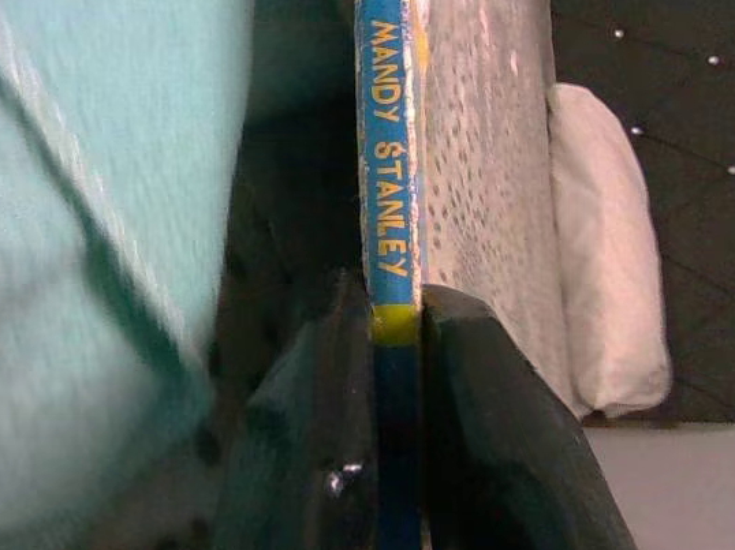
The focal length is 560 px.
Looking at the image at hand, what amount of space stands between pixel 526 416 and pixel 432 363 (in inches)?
0.60

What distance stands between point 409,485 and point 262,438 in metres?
0.026

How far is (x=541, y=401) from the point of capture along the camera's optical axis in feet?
0.223

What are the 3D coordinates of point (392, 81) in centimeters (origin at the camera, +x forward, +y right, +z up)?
(8.6, 0.4, 3.0)

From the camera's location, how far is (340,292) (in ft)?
0.258

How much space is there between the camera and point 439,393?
0.072 m

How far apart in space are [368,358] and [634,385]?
0.913m

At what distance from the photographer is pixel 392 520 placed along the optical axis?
0.078 m

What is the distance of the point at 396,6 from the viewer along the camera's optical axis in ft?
0.288

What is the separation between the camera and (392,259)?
0.083m

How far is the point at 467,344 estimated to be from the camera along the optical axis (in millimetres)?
73

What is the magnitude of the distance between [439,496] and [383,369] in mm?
18

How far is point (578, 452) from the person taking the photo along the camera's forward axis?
6.4 cm

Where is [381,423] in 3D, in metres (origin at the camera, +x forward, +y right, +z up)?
(0.078, 0.002, -0.021)

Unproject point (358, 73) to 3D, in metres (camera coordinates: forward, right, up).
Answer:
(0.087, -0.001, 0.032)

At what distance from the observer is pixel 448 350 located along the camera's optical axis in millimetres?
72

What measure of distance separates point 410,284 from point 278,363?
2.4 cm
